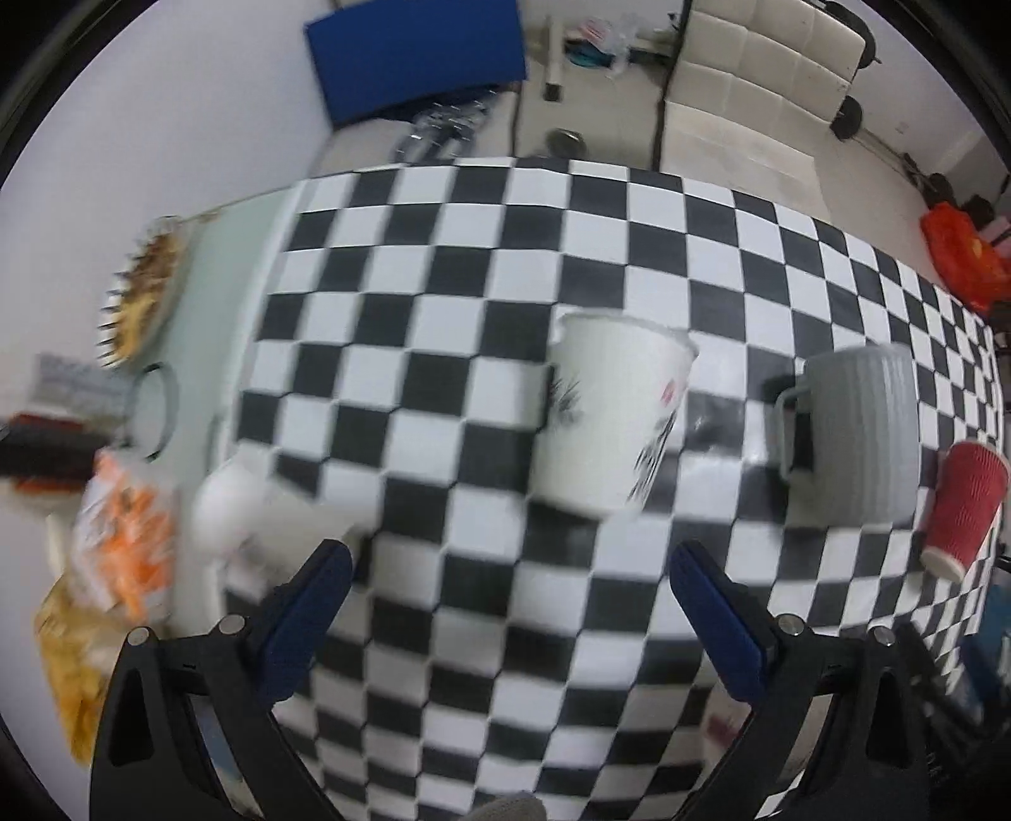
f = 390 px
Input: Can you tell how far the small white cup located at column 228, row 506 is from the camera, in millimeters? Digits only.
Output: 180
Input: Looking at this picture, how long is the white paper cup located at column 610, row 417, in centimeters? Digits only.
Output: 9.4
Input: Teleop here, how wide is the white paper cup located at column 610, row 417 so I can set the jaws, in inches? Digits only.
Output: 2.4
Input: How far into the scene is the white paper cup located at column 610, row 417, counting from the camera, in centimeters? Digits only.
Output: 16.7
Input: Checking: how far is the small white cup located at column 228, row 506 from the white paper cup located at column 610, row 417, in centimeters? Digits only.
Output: 21.4
